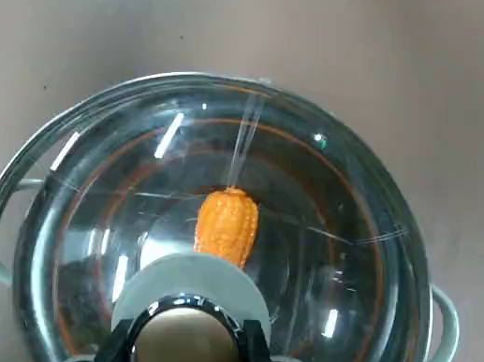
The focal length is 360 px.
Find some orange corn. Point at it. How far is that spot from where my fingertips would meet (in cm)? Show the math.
Where the fingertips would meet: pixel (191, 338), depth ≈ 15.6 cm
Orange corn: pixel (228, 214), depth ≈ 25.8 cm
Forward = object depth - fingertip depth = 25.8 - 15.6 = 10.2 cm
Right of the fingertips ≈ 2.1 cm
Down from the fingertips ≈ -5.5 cm
Total distance = √(forward² + right² + down²) = √(10.2² + 2.1² + (-5.5)²) = 11.8 cm
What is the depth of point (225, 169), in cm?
27.1
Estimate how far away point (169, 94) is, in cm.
21.4
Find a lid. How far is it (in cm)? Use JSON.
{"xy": [124, 168], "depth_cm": 24.7}
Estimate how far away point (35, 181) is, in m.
0.217
